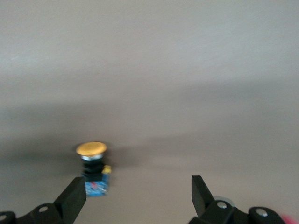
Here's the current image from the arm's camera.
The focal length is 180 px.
Q1. How far away does the button at pixel (92, 167) sit from the point where this was shot?
A1. about 0.277 m

Q2. which way to nudge the arm for the button at pixel (92, 167), left or right
A2. left

